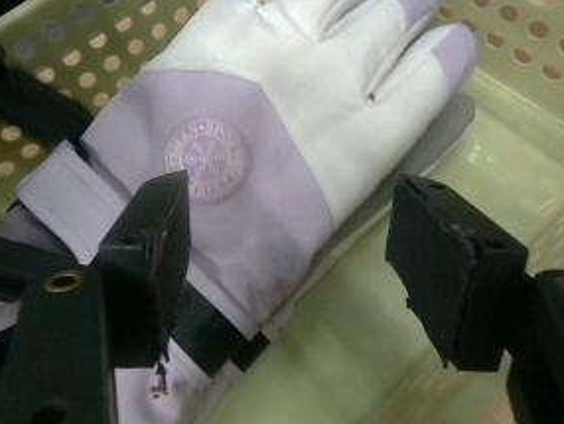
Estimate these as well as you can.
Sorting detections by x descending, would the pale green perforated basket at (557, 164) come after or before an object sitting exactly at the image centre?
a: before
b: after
a
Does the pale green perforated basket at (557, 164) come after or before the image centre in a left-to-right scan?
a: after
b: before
a
